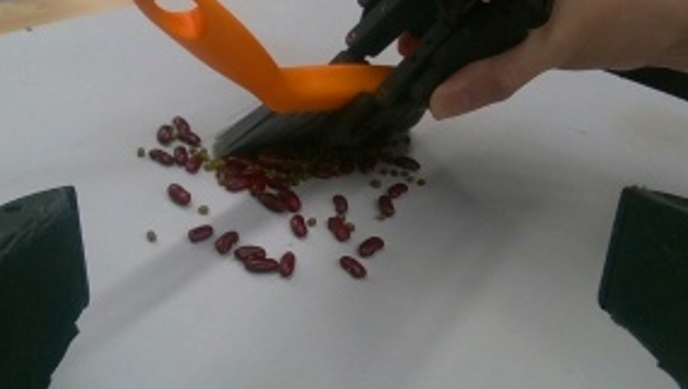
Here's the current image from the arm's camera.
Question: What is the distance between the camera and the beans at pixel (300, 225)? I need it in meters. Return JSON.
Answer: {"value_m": 0.272}

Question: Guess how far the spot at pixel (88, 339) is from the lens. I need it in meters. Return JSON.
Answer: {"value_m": 0.196}

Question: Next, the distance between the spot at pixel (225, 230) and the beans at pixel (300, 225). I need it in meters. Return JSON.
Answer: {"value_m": 0.039}

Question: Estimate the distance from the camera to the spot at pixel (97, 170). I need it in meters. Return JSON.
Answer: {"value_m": 0.273}

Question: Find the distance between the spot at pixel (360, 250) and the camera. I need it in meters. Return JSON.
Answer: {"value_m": 0.270}

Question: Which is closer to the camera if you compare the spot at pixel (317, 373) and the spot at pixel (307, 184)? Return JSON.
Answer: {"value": "spot at pixel (317, 373)"}

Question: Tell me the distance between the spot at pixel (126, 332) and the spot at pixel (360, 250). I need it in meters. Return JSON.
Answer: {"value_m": 0.120}

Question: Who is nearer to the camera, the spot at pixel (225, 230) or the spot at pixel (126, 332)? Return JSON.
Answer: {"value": "spot at pixel (126, 332)"}

